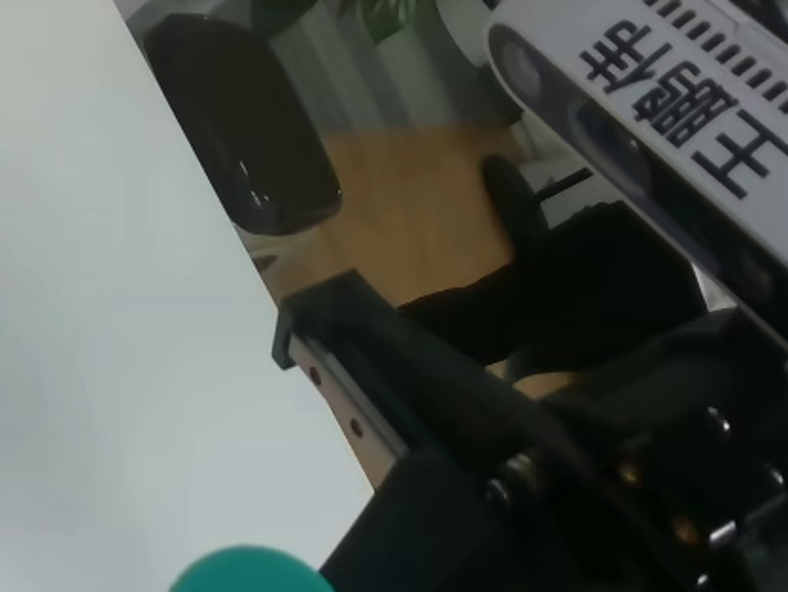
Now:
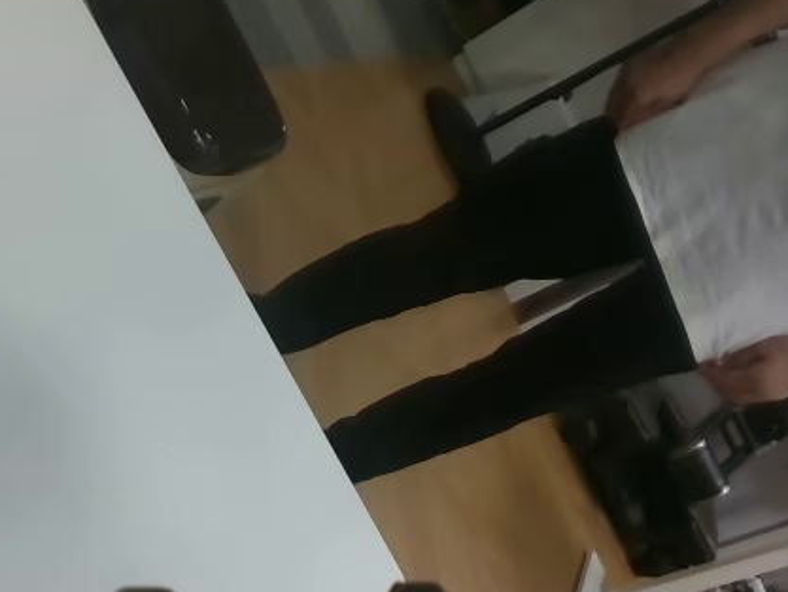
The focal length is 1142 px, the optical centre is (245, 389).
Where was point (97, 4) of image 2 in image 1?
[161, 70]
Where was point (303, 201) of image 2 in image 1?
[358, 262]
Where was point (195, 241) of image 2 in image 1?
[250, 295]
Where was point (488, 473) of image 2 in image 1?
hidden
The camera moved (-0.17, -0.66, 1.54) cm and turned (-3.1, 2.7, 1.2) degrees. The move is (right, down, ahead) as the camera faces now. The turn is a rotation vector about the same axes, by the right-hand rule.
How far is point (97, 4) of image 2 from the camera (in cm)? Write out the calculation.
Same point in image 1: (161, 70)
Lens distortion: small
Without the rotation = (161, 70) rotated by (3.1, -2.7, -1.2) degrees = (97, 3)
Disparity in y = 3 - 4 = -1 px, too small to triangulate
Estimated depth ≈ 119.8 cm
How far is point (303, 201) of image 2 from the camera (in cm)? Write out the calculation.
Same point in image 1: (358, 262)
Lens distortion: small
Without the rotation = (358, 262) rotated by (3.1, -2.7, -1.2) degrees = (301, 198)
Disparity in y = 198 - 201 = -3 px, too small to triangulate
Estimated depth ≈ 207.6 cm
